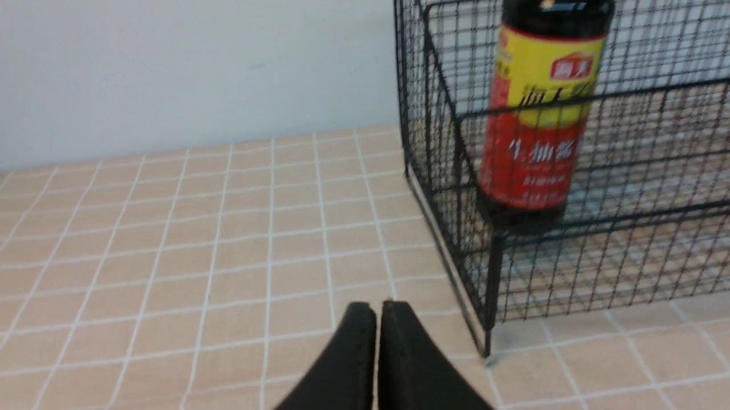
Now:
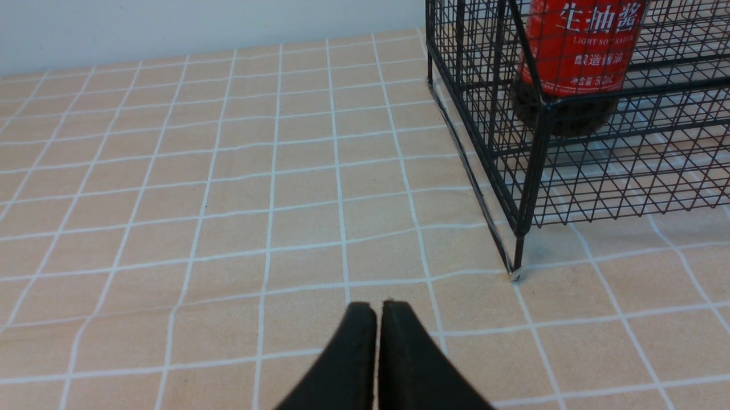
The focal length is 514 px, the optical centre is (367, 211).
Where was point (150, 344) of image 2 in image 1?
out of view
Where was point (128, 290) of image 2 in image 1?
[140, 380]
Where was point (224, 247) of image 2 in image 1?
[227, 337]
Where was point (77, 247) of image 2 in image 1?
[92, 339]
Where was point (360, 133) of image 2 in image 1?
[347, 224]
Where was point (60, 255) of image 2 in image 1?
[77, 347]
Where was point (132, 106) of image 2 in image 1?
[138, 200]
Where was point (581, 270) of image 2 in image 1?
[542, 353]
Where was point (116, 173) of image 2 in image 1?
[126, 266]
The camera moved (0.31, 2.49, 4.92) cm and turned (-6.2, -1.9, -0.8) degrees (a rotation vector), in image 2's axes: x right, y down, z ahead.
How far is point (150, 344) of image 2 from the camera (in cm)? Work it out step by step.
In image 1: out of view, so can't triangulate
Depth ≈ 27.8 cm
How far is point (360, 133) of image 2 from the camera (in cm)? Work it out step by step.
In image 1: (347, 224)
Lens distortion: small
With the camera's turn undone = (347, 224) rotated by (6.2, 1.9, 0.8) degrees = (364, 168)
Disparity in y = 168 - 133 = 35 px
Pixels from centre = 168 - 211 = -43 px
Depth = (focal length · move down - pixels from centre · move ahead) / disparity = (514 · 2.49 - (-43) · 4.92) / 35 = (1279.86 - (-211.56)) / 35 = 1491.42 / 35 = 42.6 cm
